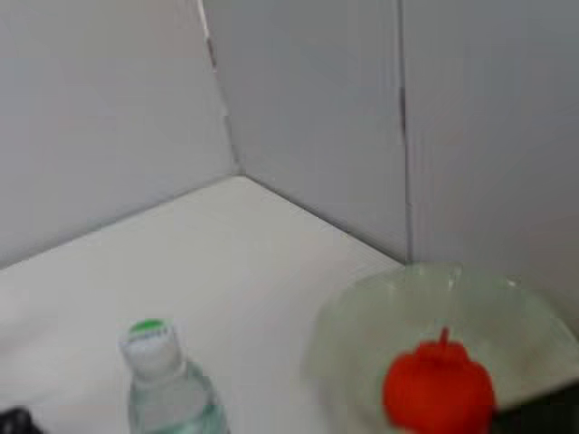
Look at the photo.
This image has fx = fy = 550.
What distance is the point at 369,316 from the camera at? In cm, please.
I'd say 52.4 cm.
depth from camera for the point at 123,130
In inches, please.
Somewhere near 31.8 in.
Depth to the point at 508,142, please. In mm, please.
The depth is 464 mm.
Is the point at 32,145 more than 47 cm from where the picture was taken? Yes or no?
Yes
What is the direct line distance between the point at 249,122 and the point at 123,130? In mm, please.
It comes to 185 mm.
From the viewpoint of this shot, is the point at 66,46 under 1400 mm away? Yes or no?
Yes
